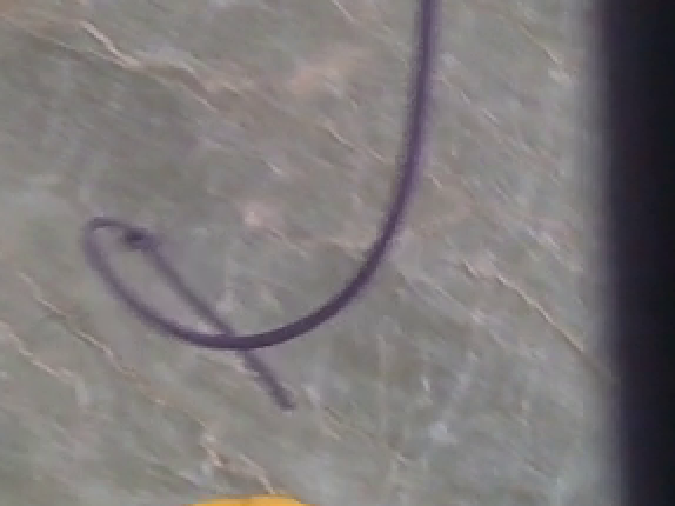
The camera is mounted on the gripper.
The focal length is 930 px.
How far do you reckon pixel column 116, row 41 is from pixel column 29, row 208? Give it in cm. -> 4.8
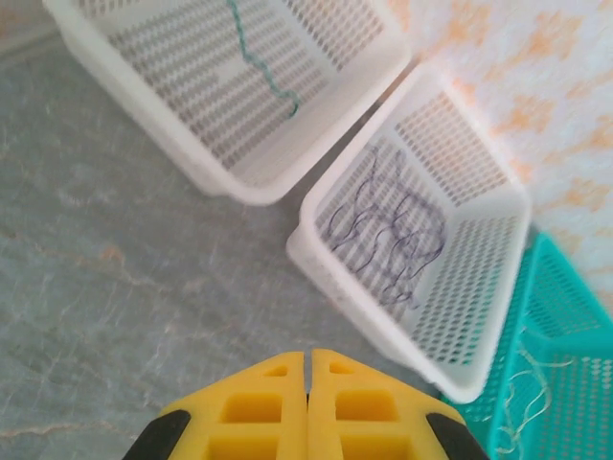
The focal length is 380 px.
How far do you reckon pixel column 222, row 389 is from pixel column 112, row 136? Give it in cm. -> 33.7
